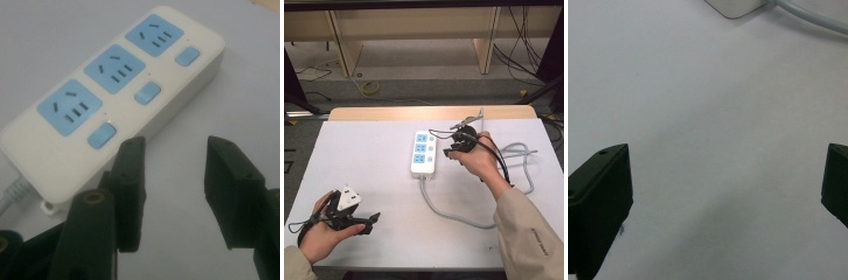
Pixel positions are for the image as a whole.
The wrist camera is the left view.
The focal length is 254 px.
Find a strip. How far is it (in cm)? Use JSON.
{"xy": [110, 102], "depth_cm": 17.0}
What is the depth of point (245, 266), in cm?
15.2
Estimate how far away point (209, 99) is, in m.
0.200
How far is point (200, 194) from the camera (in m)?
0.171
